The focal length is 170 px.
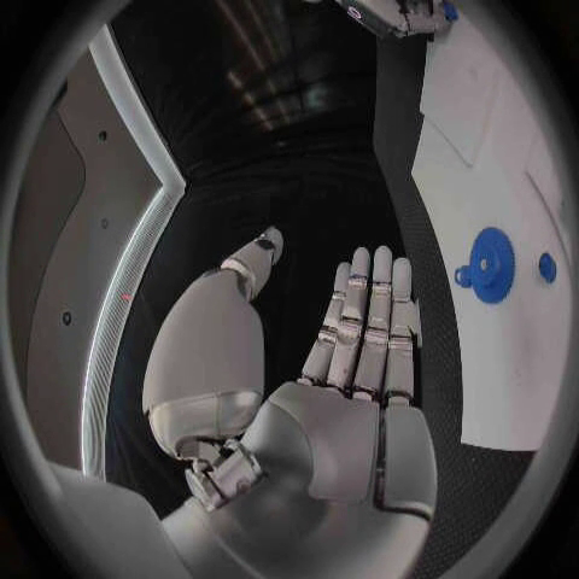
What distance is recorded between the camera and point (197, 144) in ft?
3.407

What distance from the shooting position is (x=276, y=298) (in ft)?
2.371

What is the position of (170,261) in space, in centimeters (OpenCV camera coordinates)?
(-93.1, -18.2, 104.1)

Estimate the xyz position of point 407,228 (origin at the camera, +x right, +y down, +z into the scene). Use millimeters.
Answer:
(272, -117, 316)

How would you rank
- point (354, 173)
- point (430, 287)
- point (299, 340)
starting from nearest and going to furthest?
point (430, 287)
point (299, 340)
point (354, 173)

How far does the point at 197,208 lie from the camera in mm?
1176

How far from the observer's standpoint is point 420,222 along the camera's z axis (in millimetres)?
251

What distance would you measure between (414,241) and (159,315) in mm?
1327

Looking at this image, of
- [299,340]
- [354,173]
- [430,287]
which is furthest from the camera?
[354,173]

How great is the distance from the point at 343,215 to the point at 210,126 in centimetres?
112.6

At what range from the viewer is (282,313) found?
2.261 ft

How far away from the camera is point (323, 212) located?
82.1cm

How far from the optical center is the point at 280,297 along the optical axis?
0.721 m

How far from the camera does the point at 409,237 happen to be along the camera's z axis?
30.6cm

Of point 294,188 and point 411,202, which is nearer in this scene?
point 411,202

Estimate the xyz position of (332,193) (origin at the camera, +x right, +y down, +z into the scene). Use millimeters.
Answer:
(233, -446, 854)

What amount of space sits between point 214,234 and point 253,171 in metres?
0.514

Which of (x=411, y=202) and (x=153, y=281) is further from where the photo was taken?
(x=153, y=281)

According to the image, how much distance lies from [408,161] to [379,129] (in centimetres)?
27.7

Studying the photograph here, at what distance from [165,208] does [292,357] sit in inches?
63.27

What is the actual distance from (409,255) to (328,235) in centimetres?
49.0

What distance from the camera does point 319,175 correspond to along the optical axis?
0.935 m

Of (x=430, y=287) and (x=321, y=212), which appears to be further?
(x=321, y=212)
